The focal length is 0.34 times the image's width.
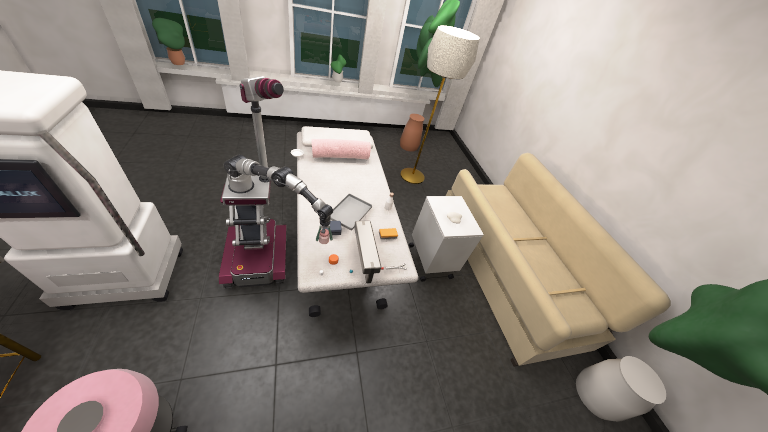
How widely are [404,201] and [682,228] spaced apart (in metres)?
2.572

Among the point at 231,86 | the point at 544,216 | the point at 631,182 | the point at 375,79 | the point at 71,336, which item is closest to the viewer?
the point at 71,336

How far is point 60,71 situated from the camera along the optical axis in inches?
141.98

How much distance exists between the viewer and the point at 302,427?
1925 millimetres

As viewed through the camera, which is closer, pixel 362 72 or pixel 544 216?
pixel 544 216

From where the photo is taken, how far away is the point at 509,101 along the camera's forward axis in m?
3.934

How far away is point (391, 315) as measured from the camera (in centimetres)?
260.5

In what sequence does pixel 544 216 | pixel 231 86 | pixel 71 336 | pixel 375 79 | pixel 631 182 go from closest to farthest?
pixel 71 336, pixel 631 182, pixel 544 216, pixel 231 86, pixel 375 79

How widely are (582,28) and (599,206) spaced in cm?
182.6

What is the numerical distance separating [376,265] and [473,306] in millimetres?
1495

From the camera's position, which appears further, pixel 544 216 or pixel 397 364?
pixel 544 216

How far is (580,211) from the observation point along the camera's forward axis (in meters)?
2.663

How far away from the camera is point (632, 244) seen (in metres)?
2.503

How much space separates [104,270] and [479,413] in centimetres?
287.9

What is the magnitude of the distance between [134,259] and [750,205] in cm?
408.1

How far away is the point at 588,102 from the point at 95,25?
5.599 metres

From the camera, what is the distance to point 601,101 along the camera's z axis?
2735 mm

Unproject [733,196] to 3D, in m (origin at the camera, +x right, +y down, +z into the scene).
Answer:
(2.348, -0.131, 1.912)

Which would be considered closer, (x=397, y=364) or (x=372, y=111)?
(x=397, y=364)

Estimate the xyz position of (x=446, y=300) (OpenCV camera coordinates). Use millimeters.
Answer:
(620, 839, 2824)

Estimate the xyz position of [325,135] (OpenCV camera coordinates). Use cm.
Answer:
(-61.5, -84.6, 299.2)

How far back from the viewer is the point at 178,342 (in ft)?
7.011

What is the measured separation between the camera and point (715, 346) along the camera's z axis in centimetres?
149.8
